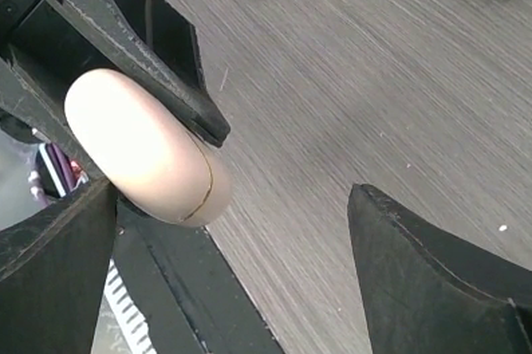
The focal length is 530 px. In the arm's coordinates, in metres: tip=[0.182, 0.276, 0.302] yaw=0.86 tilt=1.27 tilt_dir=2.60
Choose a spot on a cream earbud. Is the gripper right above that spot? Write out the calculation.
Cream earbud: pixel (145, 150)
Spot straight below the gripper: (230, 194)
Gap right in the image ≈ -0.011 m
Gap up in the image ≈ 0.008 m
Image right, in the arm's axes = (cos(yaw), sin(yaw)) = (cos(0.86), sin(0.86)) = (0.652, 0.758)
Image up, in the arm's axes = (-sin(yaw), cos(yaw)) = (-0.758, 0.652)
Move = gap right × image right + gap up × image up = -0.011 × (0.652, 0.758) + 0.008 × (-0.758, 0.652) = (-0.013, -0.003) m
Goal = tip + move = (0.182, 0.276) + (-0.013, -0.003) = (0.169, 0.273) m
Length of the move = √((-0.013)² + (-0.003)²) = 0.013 m
Lined up (within 0.02 m)? 0.013 < 0.02, so yes
